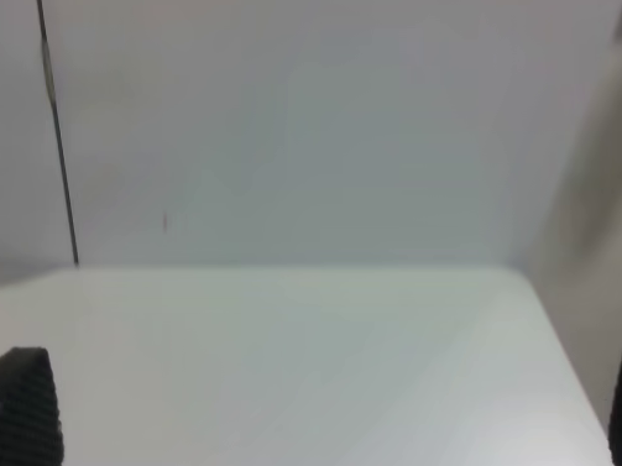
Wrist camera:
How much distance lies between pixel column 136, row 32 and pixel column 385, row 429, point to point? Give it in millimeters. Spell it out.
Three hundred ten millimetres.
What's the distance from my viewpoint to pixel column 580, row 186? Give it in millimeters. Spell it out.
Six hundred seventy-seven millimetres.
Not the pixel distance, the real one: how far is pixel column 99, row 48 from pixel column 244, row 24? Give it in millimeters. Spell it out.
Ninety-eight millimetres.
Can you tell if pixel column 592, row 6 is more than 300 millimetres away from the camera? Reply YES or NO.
YES.
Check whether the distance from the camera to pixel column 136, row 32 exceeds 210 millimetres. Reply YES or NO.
YES.
